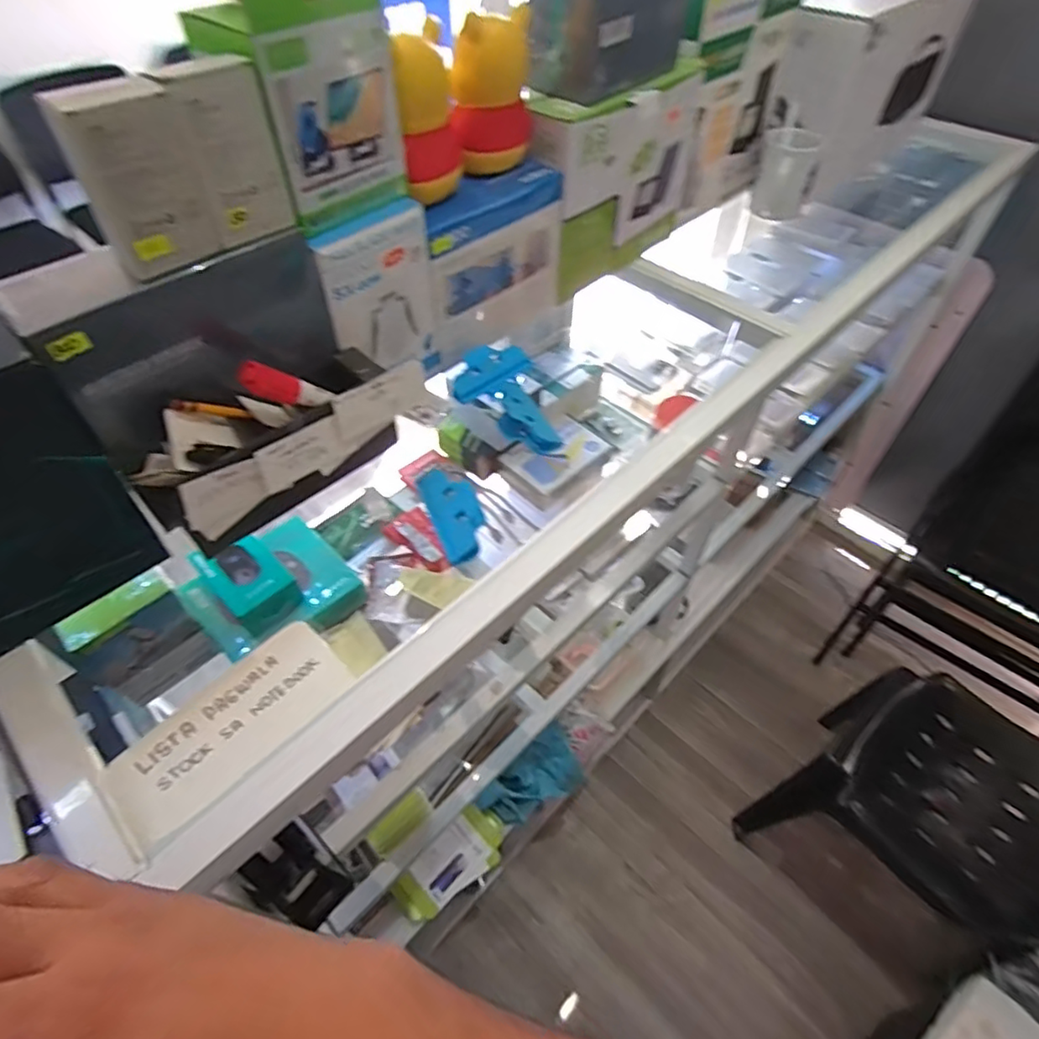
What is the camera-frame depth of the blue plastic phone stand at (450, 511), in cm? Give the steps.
Edges: (434, 467), (475, 556)
Actual size across the view: about 8.7 cm
Apparent size = sqrt((475 - 434)^2 + (556 - 467)^2) = 98 px
Focal length: about 600 px
Distance from the camera = focal length * actual size / apparent size = 600 * 8.7 / 98 = 53.3 cm
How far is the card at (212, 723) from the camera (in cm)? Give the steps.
Edges: (118, 819), (330, 648)
Actual size across the view: about 19.8 cm
Apparent size = sqrt((330 - 118)^2 + (819 - 648)^2) = 272 px
Distance from the camera = focal length * actual size / apparent size = 600 * 19.8 / 272 = 43.7 cm
